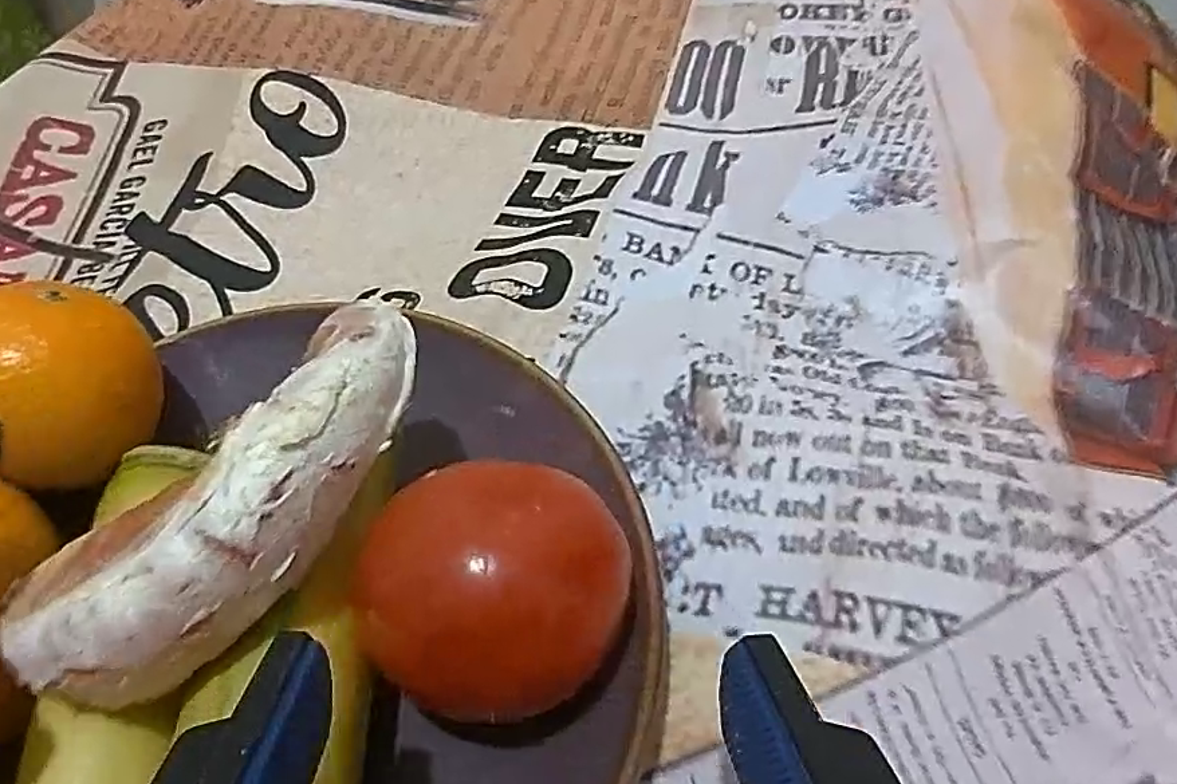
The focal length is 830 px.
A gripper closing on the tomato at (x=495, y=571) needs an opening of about 0.047m.
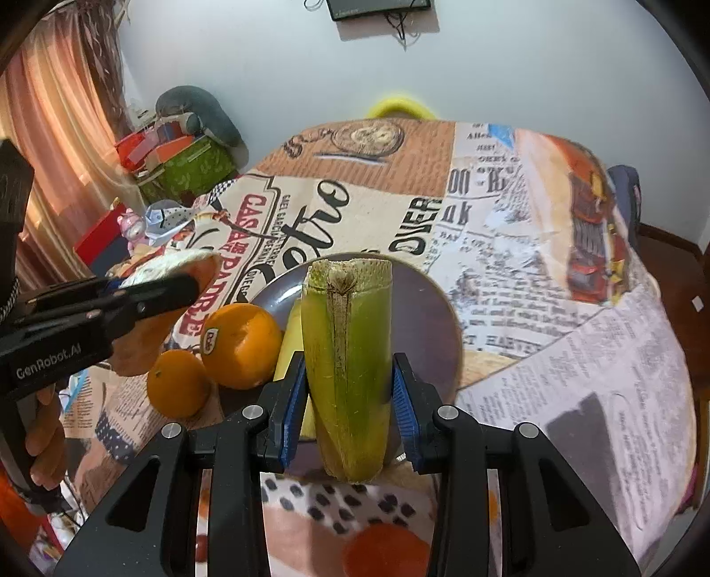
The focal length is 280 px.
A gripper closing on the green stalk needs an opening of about 0.032m.
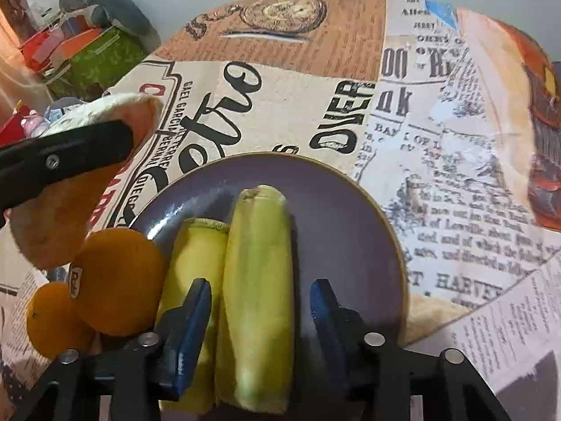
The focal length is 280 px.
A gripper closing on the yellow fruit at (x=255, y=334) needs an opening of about 0.033m.
